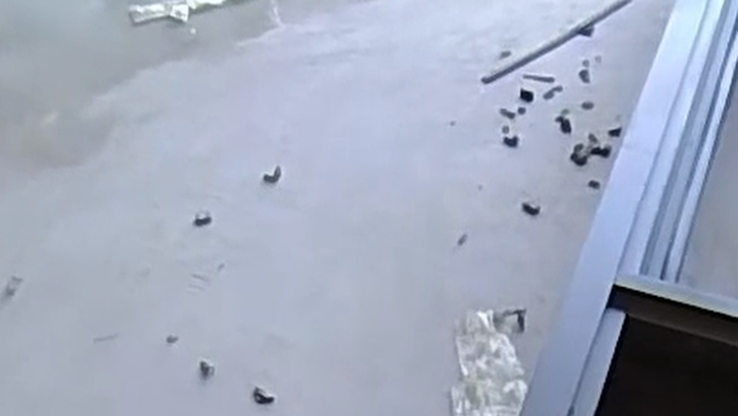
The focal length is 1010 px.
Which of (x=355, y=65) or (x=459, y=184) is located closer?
(x=459, y=184)

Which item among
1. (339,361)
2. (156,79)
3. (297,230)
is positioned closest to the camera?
(339,361)

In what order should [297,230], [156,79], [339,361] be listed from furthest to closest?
[156,79]
[297,230]
[339,361]

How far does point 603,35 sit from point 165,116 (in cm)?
57.0

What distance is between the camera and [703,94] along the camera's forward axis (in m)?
0.825

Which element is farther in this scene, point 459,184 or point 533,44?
point 533,44

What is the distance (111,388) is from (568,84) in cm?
67.0

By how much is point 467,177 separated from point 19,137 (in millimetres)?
515

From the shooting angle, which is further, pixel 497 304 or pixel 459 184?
pixel 459 184

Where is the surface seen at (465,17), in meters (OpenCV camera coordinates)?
(0.125, -0.250, 1.353)

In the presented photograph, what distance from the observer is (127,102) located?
1.210 m

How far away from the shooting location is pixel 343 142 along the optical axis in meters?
1.133

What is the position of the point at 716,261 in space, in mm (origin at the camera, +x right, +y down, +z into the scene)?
(318, 50, 946)

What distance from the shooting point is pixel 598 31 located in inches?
52.57

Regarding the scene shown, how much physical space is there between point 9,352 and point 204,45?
561 millimetres

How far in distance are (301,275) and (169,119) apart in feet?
1.051

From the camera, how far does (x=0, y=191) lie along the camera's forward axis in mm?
1083

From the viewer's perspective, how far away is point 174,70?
4.197ft

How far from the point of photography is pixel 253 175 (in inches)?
43.77

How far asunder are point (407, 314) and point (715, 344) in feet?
1.204

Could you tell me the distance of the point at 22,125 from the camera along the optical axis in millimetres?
1165

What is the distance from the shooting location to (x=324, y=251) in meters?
1.000

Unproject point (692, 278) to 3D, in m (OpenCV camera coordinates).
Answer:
(0.288, 0.064, 0.918)
